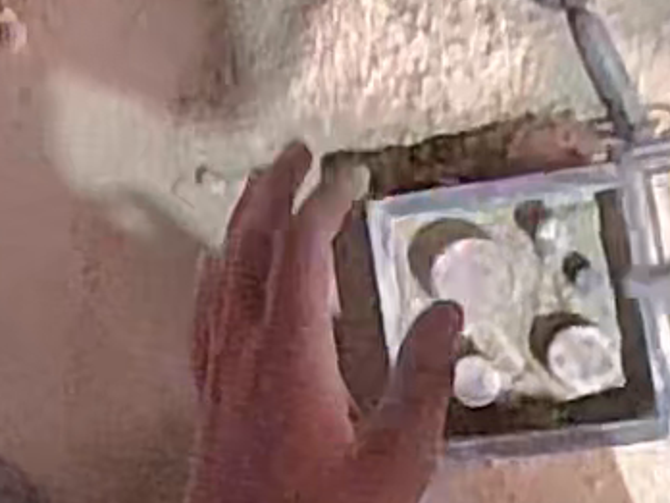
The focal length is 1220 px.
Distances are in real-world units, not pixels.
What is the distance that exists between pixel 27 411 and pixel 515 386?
0.494 meters

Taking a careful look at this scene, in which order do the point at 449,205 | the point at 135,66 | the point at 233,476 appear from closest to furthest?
the point at 233,476, the point at 449,205, the point at 135,66

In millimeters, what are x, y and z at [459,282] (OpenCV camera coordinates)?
(109, 27, 1094)

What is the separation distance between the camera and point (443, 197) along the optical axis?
1103 mm

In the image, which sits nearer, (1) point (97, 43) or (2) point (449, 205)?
(2) point (449, 205)

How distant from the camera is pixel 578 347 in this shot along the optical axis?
3.568ft

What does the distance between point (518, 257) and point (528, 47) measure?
0.212 m

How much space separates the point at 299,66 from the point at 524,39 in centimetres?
21.5

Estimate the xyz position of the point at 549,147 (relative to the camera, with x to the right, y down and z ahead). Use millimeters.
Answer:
(202, -99, 1176)

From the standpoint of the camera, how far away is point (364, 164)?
1.191 meters

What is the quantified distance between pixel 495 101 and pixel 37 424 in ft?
1.840

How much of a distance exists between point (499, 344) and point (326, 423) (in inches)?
28.65

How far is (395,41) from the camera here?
114.7 cm

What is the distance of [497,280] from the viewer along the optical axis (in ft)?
3.619

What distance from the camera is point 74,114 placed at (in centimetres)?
122.5

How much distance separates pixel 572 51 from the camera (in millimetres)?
1173

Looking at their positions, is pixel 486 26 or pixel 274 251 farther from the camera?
pixel 486 26

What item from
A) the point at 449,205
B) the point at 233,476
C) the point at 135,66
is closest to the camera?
the point at 233,476

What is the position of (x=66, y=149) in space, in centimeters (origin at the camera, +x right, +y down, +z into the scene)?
(-27.3, -10.4, 122.7)

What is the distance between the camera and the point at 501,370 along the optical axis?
1.095 m

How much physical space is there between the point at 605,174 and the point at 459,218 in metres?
0.131

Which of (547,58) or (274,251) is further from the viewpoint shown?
(547,58)

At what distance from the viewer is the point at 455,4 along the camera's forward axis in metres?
1.173
